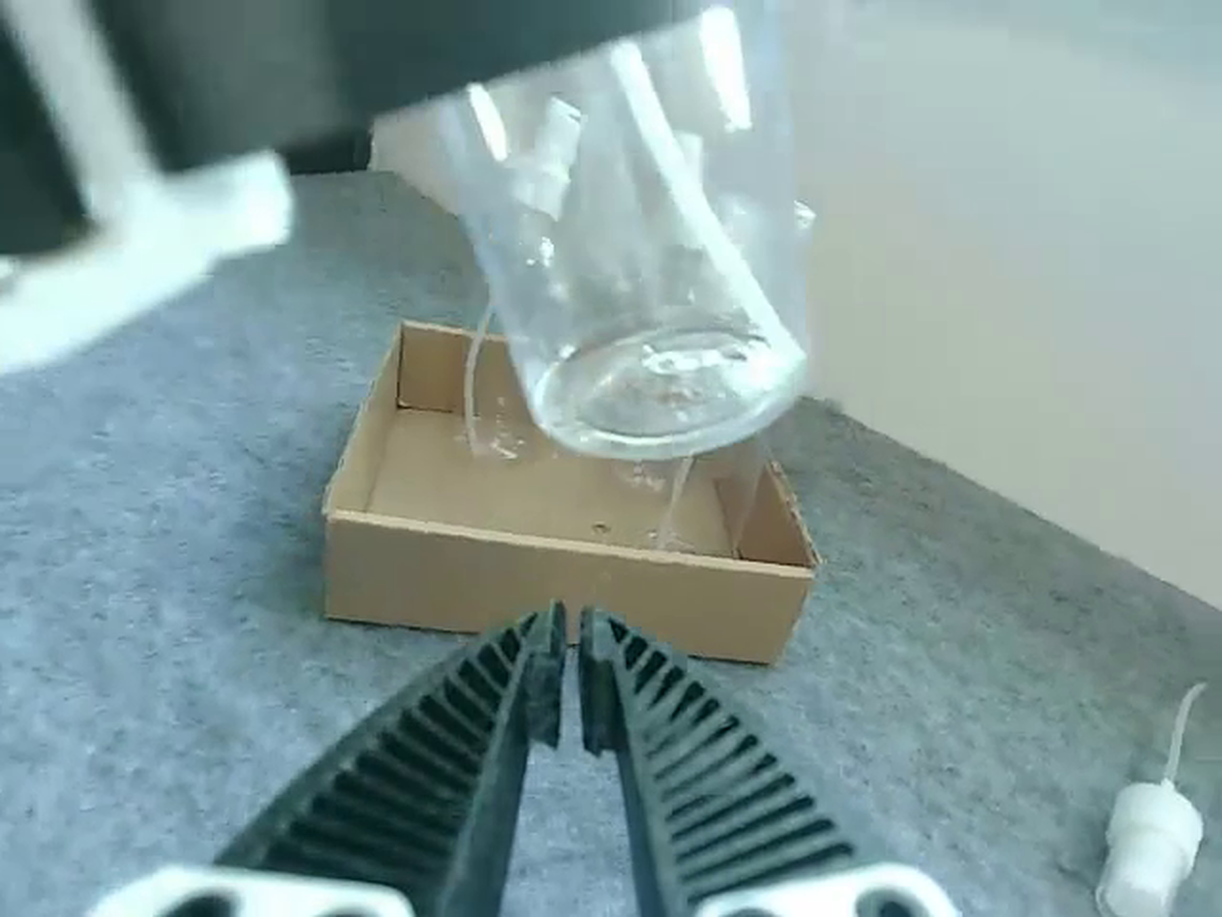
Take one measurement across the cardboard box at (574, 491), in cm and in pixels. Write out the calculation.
Real size ≈ 15.6 cm
Edge pixels: (338, 467), (797, 514)
Apparent size = √((797 - 338)² + (514 - 467)²) = 461 px
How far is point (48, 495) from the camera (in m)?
0.29
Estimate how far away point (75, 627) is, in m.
0.25
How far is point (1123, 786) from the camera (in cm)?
28.4
